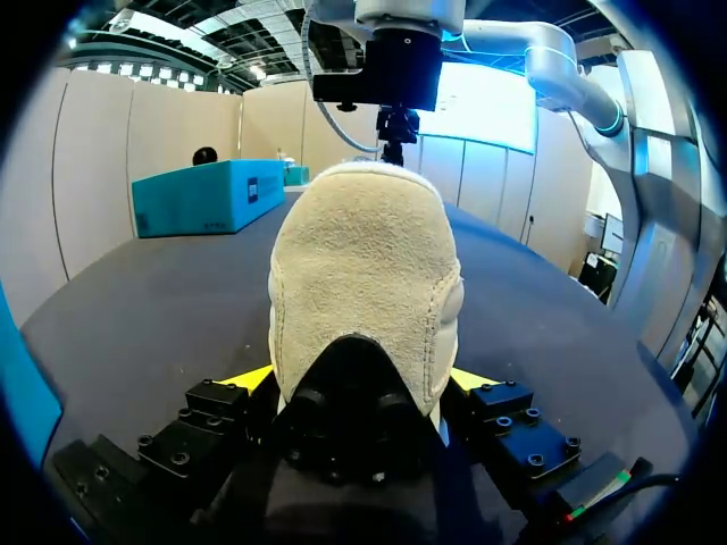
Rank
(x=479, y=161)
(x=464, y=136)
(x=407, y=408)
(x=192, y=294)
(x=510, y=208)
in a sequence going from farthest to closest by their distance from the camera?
(x=510, y=208) → (x=479, y=161) → (x=464, y=136) → (x=192, y=294) → (x=407, y=408)

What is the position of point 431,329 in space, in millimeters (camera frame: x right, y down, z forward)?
(22, 16, 72)

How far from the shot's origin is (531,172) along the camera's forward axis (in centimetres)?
175.3

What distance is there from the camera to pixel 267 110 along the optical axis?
2056mm

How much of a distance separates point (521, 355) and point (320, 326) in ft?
0.591

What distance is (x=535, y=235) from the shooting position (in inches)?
77.82

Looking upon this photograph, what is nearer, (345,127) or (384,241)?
(384,241)

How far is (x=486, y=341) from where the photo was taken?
180 mm

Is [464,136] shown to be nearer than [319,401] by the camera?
No

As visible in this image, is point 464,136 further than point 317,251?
Yes

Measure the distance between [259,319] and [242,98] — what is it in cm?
315.9

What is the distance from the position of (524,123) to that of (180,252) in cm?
191.9

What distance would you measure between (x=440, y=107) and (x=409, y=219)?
1849 mm

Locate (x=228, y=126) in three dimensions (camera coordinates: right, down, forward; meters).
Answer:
(-1.542, -1.769, 2.074)

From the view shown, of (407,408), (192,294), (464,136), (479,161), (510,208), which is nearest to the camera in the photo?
(407,408)

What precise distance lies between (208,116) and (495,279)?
2.920m

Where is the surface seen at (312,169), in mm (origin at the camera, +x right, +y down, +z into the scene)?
(-496, -1117, 2261)

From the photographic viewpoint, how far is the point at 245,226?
457 millimetres

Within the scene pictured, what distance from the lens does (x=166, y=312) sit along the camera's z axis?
17.7 centimetres

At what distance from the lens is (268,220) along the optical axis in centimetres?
50.1

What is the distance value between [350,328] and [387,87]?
201mm

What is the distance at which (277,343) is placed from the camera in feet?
0.244

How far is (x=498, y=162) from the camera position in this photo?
1731 mm
